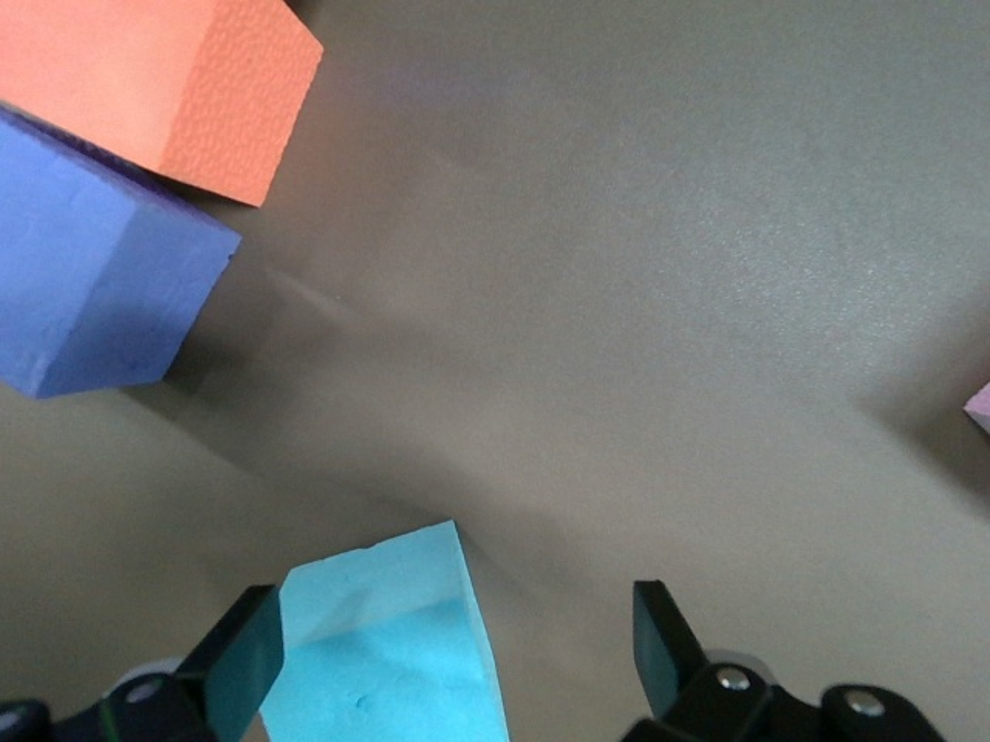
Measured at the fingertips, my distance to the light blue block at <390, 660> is 2.5cm.
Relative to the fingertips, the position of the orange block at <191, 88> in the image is higher.
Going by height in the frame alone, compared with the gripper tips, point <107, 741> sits lower.
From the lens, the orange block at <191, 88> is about 14.9cm away.
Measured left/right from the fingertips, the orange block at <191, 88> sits 6.6cm to the left.
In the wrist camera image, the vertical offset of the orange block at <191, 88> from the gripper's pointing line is 13.2cm up.
